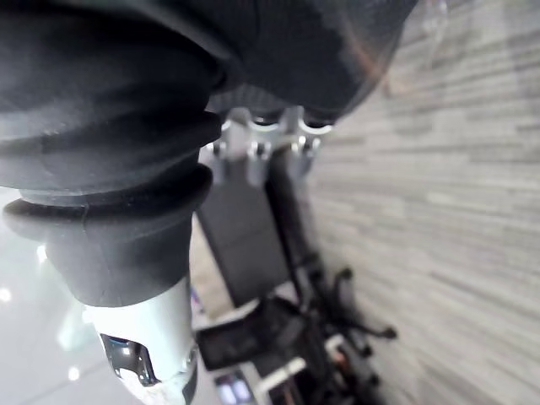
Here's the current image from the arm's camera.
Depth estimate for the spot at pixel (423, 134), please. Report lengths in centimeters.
Roughly 66.6 centimeters.

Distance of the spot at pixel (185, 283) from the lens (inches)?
Roughly 3.2 inches.

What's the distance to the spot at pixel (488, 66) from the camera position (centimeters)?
Roughly 50.2 centimeters.

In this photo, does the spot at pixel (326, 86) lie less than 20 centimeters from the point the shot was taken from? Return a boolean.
True

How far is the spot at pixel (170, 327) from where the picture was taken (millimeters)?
Roughly 82 millimeters.

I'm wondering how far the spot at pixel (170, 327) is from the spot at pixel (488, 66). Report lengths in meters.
Roughly 0.720 meters.

